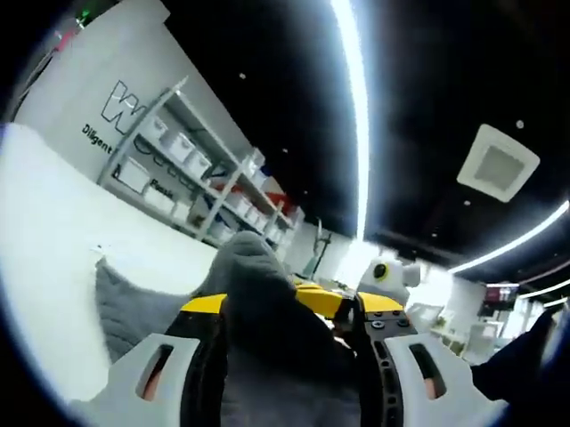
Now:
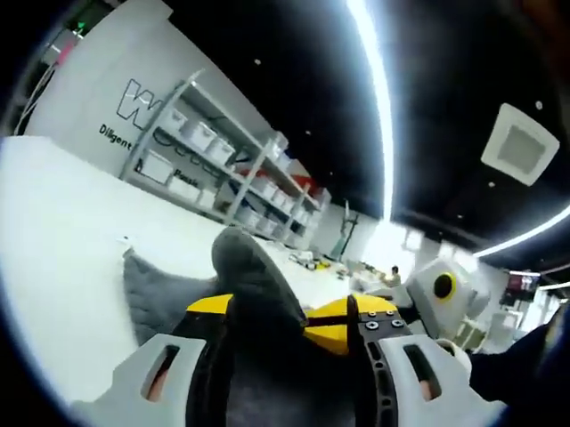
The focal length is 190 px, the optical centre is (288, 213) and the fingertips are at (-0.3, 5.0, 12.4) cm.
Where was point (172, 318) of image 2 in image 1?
[143, 330]
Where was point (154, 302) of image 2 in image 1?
[126, 314]
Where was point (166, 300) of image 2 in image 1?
[137, 312]
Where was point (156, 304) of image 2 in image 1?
[127, 316]
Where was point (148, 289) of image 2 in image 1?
[119, 300]
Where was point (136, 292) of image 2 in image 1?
[108, 303]
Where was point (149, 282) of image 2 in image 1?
[120, 294]
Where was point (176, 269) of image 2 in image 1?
[148, 282]
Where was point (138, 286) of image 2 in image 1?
[110, 297]
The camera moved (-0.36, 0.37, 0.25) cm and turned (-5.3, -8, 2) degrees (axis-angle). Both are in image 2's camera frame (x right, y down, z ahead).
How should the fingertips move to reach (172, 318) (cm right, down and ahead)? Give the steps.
Same point in image 1: (143, 330)
Lens distortion: too large to triangulate
Depth by eye ≈ 14.3 cm
Right of the camera ≈ -11.8 cm
Down from the camera ≈ 10.8 cm
Offset = (right, down, depth) - fingertips = (-11.8, 10.8, 14.3) - (-0.3, 5.0, 12.4) = (-11.5, 5.8, 1.9) cm
Between the fingers? no
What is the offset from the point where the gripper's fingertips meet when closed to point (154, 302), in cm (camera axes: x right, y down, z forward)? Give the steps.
Same point in image 1: (126, 314)
Lens distortion: too large to triangulate
Depth by eye ≈ 14.7 cm
Right of the camera ≈ -14.3 cm
Down from the camera ≈ 9.6 cm
Offset = (right, down, depth) - fingertips = (-14.3, 9.6, 14.7) - (-0.3, 5.0, 12.4) = (-14.0, 4.6, 2.3) cm
Between the fingers? no
